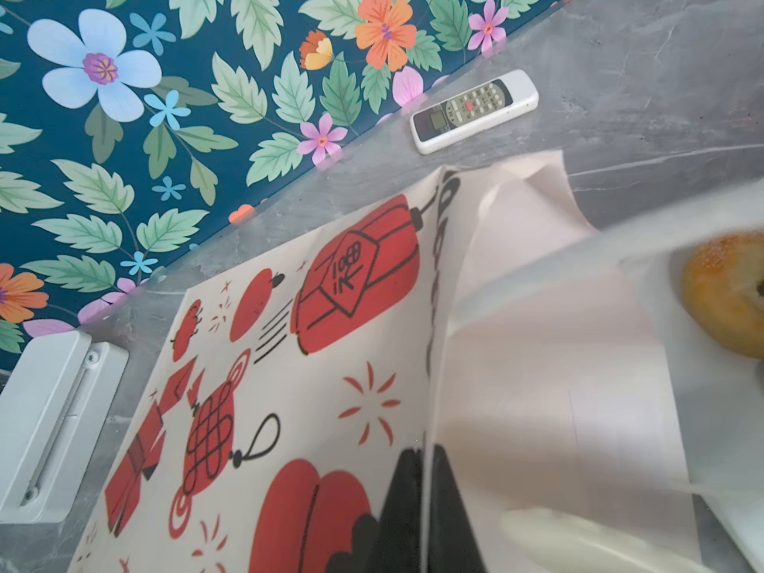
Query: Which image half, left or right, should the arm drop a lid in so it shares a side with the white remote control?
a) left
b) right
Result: b
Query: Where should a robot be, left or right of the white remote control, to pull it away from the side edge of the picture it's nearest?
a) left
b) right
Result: a
